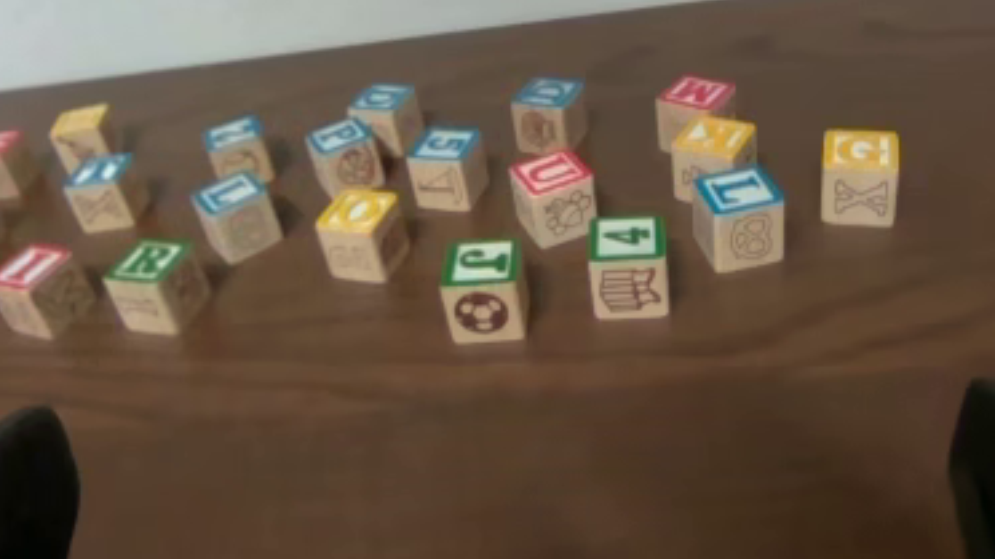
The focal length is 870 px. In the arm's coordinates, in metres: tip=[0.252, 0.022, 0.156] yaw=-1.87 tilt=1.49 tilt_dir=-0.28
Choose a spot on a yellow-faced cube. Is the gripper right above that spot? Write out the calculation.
Yellow-faced cube: pixel (859, 151)
Going straight down, the gripper lands: below the picture
Error right in the picture ≈ 0.136 m
Error up in the picture ≈ 0.262 m
Picture right, in the arm's axes = (cos(yaw), sin(yaw)) = (cos(-1.87), sin(-1.87)) = (-0.295, -0.956)
Picture up, in the arm's axes = (-sin(yaw), cos(yaw)) = (0.956, -0.295)
Move = error right × picture right + error up × picture up = 0.136 × (-0.295, -0.956) + 0.262 × (0.956, -0.295) = (0.210, -0.207) m
Target = tip + move = (0.252, 0.022) + (0.210, -0.207) = (0.462, -0.185) m
Distance to move = √(0.210² + (-0.207)²) = 0.295 m
Lined up (within 0.02 m)? 0.295 ≥ 0.02, so no
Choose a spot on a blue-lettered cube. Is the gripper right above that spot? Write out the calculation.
Blue-lettered cube: pixel (450, 164)
Going straight down, the gripper lands: below the picture
Error right in the picture ≈ -0.044 m
Error up in the picture ≈ 0.298 m
Picture right, in the arm's axes = (cos(yaw), sin(yaw)) = (cos(-1.87), sin(-1.87)) = (-0.295, -0.956)
Picture up, in the arm's axes = (-sin(yaw), cos(yaw)) = (0.956, -0.295)
Move = error right × picture right + error up × picture up = -0.044 × (-0.295, -0.956) + 0.298 × (0.956, -0.295) = (0.298, -0.046) m
Target = tip + move = (0.252, 0.022) + (0.298, -0.046) = (0.550, -0.024) m
Distance to move = √(0.298² + (-0.046)²) = 0.302 m
Lined up (within 0.02 m)? 0.302 ≥ 0.02, so no
